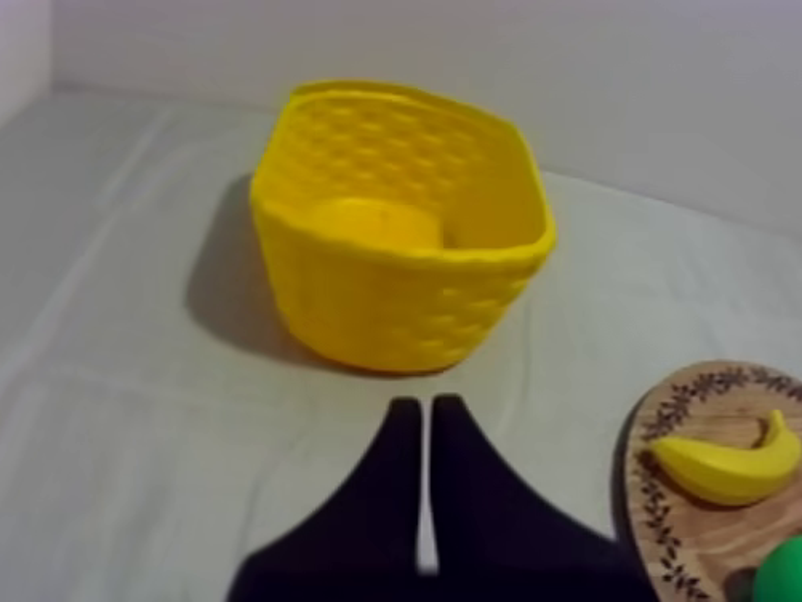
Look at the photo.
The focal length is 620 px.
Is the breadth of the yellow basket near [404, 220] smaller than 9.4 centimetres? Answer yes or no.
no
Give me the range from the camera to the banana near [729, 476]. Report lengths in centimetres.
36.3 centimetres
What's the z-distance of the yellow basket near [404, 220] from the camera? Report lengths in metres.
0.549 metres
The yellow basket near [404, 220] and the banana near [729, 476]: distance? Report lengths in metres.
0.344 metres
